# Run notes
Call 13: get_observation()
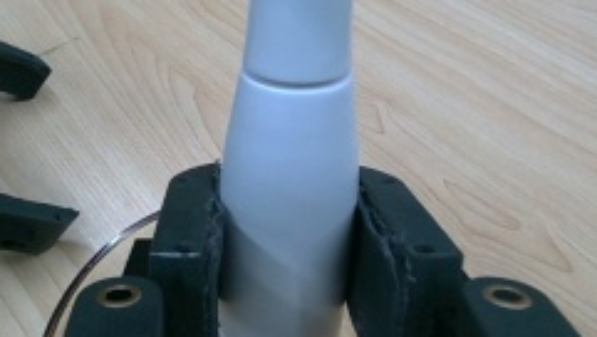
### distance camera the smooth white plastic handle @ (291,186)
Approximately 8.4 cm.

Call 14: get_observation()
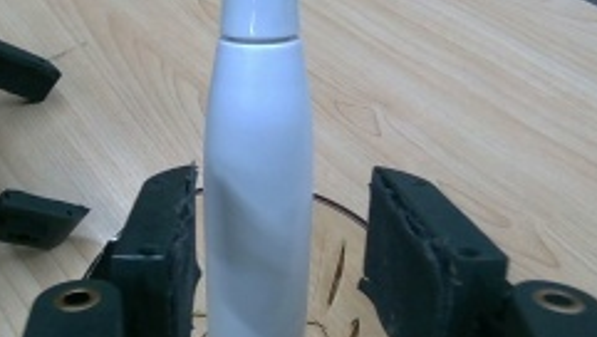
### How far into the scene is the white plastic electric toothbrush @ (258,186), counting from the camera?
The depth is 8.7 cm.

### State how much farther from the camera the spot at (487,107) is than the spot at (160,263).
Something like 23.1 cm.

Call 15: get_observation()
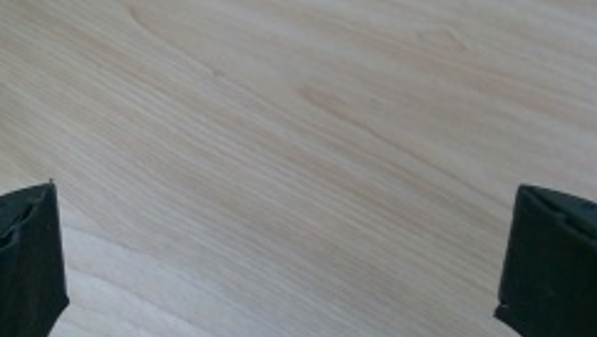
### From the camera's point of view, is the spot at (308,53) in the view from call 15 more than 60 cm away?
no

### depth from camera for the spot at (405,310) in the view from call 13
I'd say 7.6 cm.

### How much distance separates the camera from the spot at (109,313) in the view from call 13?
6.3 cm or so.

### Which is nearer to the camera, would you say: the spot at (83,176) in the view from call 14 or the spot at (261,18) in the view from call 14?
The spot at (261,18) in the view from call 14 is closer.

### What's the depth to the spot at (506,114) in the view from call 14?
Roughly 29.7 cm.

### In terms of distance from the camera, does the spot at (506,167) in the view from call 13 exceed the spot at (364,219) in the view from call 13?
yes

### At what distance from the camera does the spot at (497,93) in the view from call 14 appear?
Looks like 30.7 cm.

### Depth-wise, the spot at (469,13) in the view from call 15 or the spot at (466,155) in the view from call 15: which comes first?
the spot at (466,155) in the view from call 15

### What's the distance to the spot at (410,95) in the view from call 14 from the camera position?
Roughly 30.2 cm.

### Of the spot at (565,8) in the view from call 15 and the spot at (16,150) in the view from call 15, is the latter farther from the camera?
no

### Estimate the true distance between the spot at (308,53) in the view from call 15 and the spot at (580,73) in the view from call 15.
Roughly 11.3 cm.

